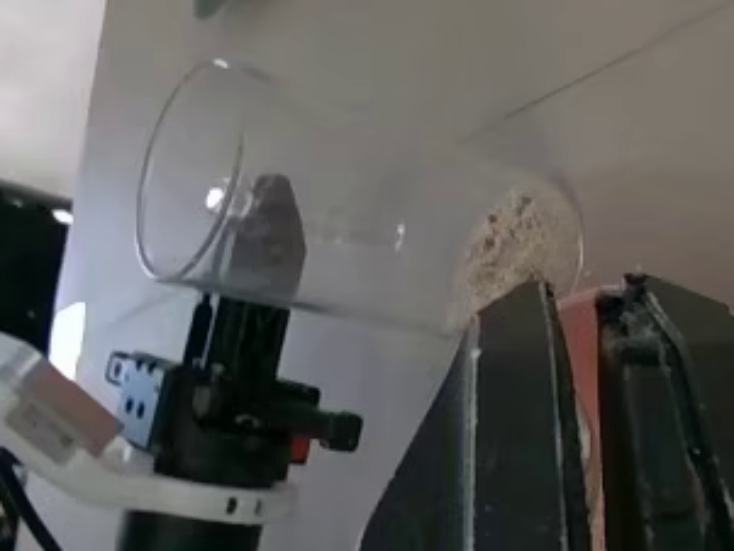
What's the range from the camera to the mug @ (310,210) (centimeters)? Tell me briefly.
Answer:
The camera is separated from the mug @ (310,210) by 27.8 cm.
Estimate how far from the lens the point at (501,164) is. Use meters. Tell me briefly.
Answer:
The camera sees the point at (501,164) at a depth of 0.347 m.
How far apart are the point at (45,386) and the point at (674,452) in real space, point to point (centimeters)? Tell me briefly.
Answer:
The Euclidean distance from the point at (45,386) to the point at (674,452) measures 25.0 cm.
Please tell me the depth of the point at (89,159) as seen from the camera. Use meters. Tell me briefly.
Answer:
From the lens, the point at (89,159) is about 0.832 m away.
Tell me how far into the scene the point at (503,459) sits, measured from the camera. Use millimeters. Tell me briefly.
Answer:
The distance from the camera to the point at (503,459) is 65 mm.
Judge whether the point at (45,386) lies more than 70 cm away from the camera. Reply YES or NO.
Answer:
NO
